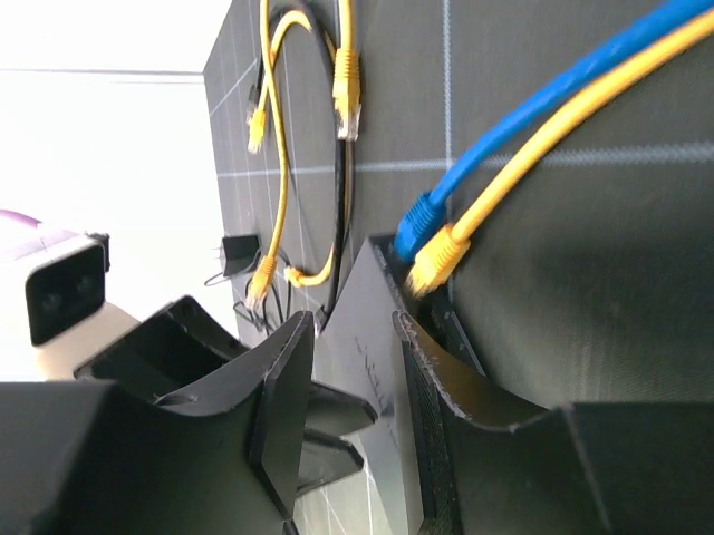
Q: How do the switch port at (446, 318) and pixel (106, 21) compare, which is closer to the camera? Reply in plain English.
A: The closer one is the switch port at (446, 318).
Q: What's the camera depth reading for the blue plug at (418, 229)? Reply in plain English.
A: Its depth is about 17.0 cm.
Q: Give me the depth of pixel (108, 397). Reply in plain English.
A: Looks like 3.5 cm.
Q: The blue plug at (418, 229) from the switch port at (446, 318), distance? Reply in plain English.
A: Around 3.9 cm, point to point.
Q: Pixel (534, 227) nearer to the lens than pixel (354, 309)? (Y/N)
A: Y.
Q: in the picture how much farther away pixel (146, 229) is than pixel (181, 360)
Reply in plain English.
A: The gap is 62.7 cm.
